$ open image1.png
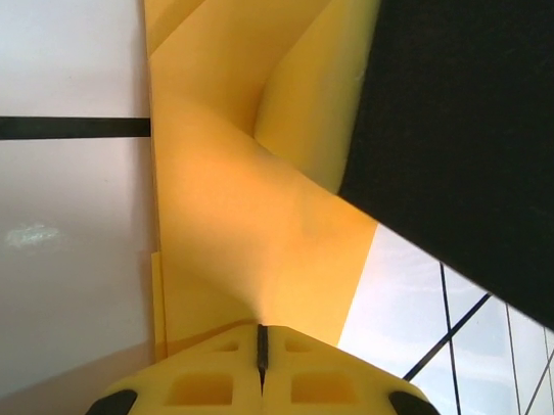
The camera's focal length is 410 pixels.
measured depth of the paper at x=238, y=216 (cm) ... 9.2
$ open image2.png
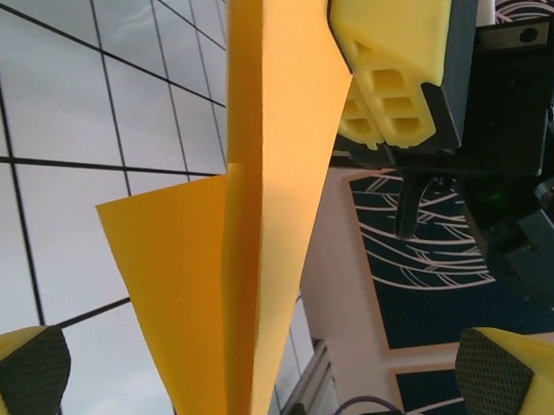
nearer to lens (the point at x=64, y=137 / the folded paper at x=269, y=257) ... folded paper at x=269, y=257
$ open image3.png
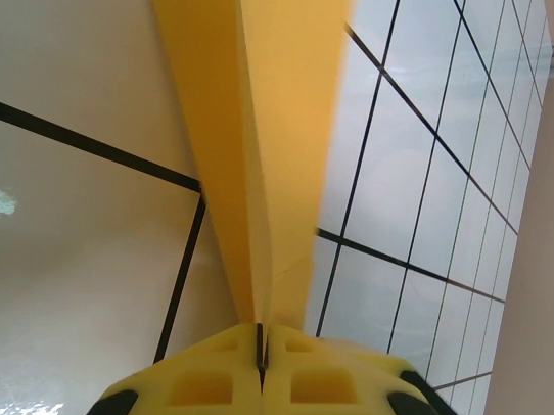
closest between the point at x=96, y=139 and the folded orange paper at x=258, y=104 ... point at x=96, y=139
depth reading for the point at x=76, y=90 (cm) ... 10.5
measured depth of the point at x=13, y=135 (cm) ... 9.5
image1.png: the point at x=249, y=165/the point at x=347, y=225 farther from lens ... point at x=347, y=225
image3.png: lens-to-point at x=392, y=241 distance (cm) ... 27.2
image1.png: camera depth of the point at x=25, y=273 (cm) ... 6.6
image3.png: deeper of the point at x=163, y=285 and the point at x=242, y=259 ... point at x=242, y=259
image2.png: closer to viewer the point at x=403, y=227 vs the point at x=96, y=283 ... point at x=403, y=227
